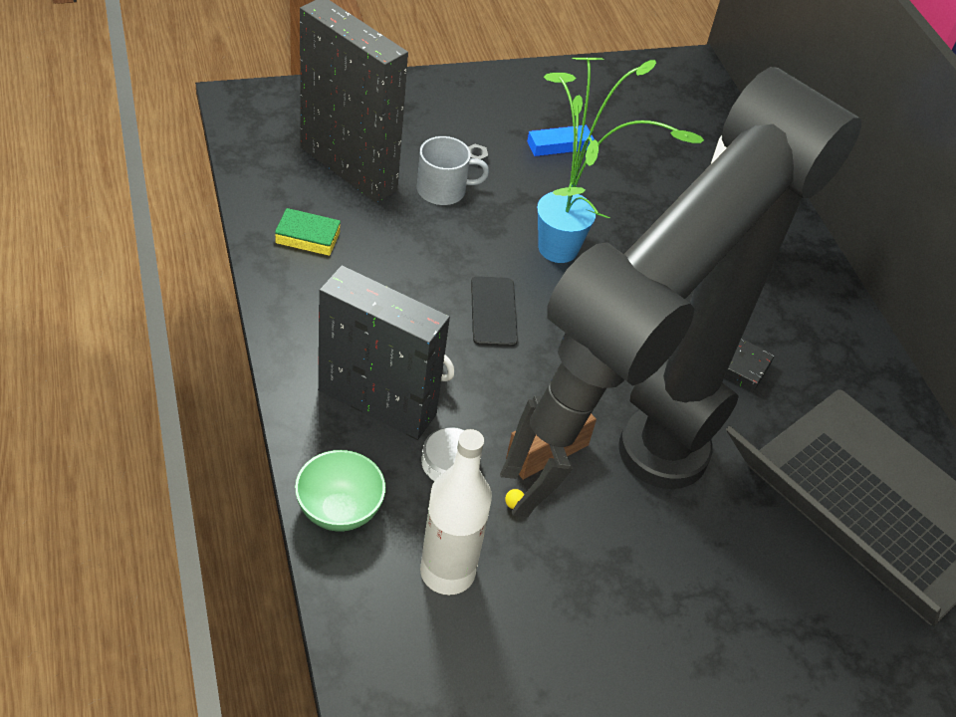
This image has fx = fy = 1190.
- The sponge at <308, 231> further away than the bowl at <340, 490>? Answer in JSON.
- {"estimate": true}
- Work out how far the laptop at <868, 498> is from the camera's viewpoint. Give it in feet. Round it. Answer in JSON.
- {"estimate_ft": 6}
- Report the depth value at the point at <472, 304>. Give it in feet. Round it. Answer in JSON.
- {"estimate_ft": 6}
- What depth does the camera see the box at <748, 365> at (feet)? Round it. Answer in JSON.
- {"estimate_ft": 6}
- Is the point at <845, 417> located more distant from the camera compared to the point at <2, 353>? Answer in JSON.
- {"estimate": false}
- Tell me how far it is between the laptop at <868, 498> and the box at <748, 365>. Give it in feet. Round it. Answer in JSON.
- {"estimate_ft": 1}
- Which sits closer to the camera, the point at <906, 393> or the point at <118, 593>, in this frame? Answer in JSON.
- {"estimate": "point at <906, 393>"}
